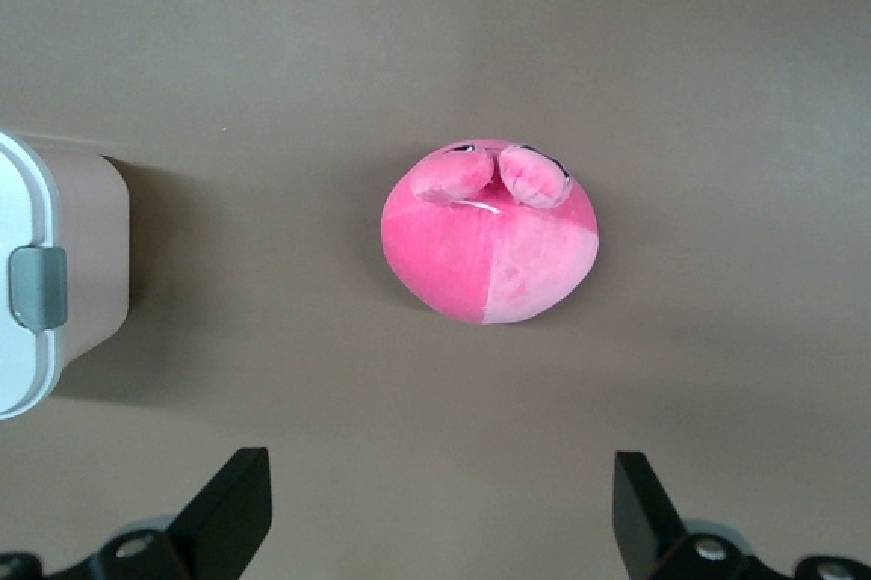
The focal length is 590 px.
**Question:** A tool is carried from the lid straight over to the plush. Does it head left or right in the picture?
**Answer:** Right.

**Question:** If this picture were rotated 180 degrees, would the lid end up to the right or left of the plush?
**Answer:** Right.

